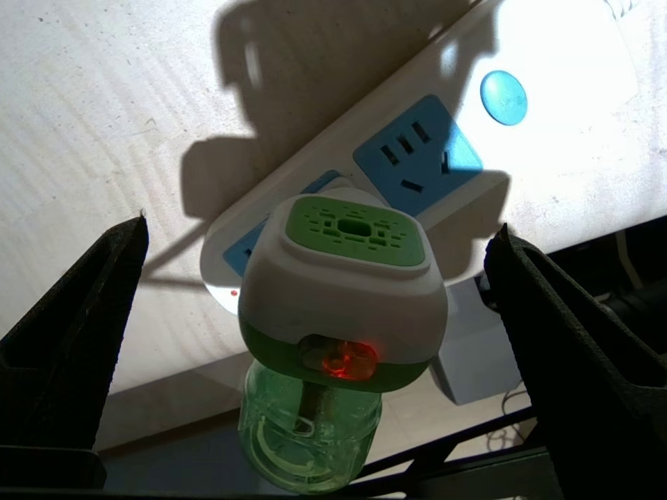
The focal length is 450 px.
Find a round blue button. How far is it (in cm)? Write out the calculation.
Position in the image: (504, 99)
Edge pixels: (491, 72), (517, 124)
Apparent span = sqrt((517 - 491)**2 + (124 - 72)**2) = 58 px
Actual span ~ 1.9 cm
Distance = focal length * actual span / apparent span = 450 * 1.9 / 58 = 14.7 cm
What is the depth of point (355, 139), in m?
0.161
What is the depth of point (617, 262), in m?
0.754
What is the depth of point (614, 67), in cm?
14.1
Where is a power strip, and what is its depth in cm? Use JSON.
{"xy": [522, 71], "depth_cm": 14.4}
